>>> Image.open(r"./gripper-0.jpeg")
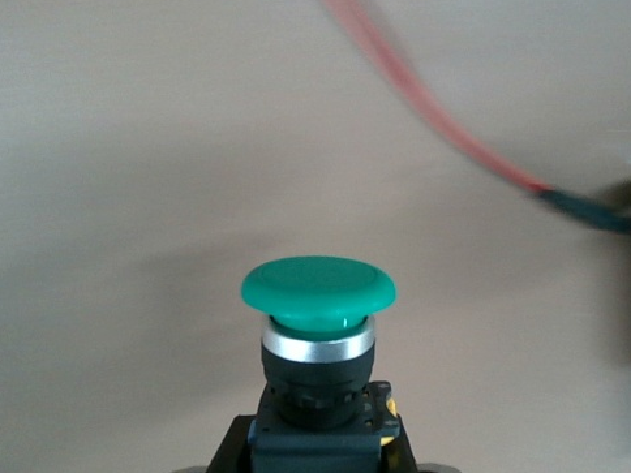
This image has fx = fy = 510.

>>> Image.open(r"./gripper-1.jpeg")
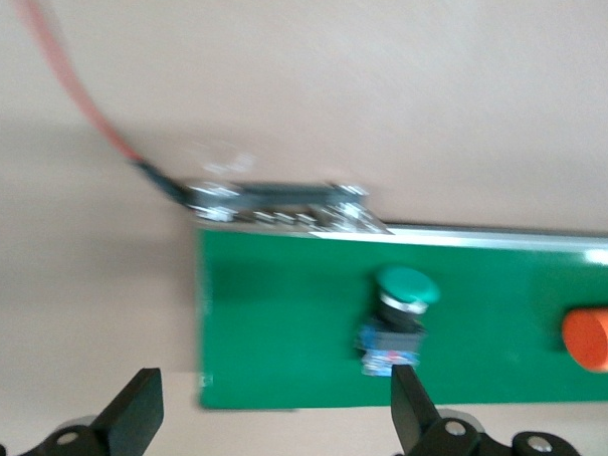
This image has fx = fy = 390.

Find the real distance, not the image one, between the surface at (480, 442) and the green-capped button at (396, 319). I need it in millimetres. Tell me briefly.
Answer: ~188mm
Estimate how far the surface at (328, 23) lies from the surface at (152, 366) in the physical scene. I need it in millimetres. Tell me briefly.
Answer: Roughly 334mm.
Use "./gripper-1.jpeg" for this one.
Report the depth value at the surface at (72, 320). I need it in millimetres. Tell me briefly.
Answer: Roughly 340mm.
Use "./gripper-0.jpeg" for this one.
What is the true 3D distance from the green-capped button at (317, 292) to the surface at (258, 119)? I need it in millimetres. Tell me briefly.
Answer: Roughly 131mm.
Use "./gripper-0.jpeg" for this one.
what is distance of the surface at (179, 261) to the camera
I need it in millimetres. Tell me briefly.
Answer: I'd estimate 245mm.
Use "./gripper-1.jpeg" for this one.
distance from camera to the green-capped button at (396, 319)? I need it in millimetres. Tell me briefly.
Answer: Approximately 285mm.
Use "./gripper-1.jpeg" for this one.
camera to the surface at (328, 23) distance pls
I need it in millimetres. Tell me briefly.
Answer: Approximately 287mm.
